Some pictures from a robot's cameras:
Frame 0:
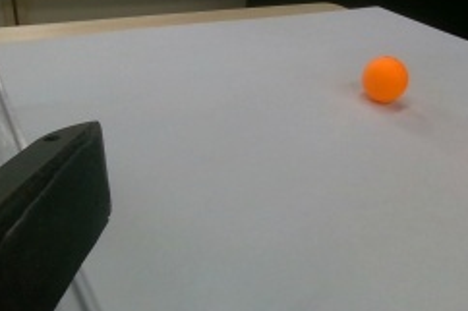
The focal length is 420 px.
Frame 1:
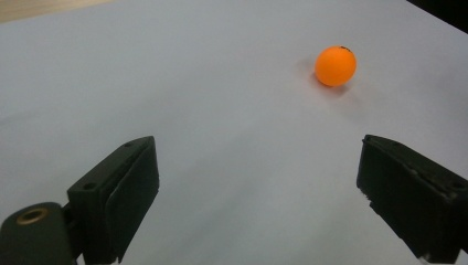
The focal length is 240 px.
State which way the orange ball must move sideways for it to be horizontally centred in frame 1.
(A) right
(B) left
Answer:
(B) left
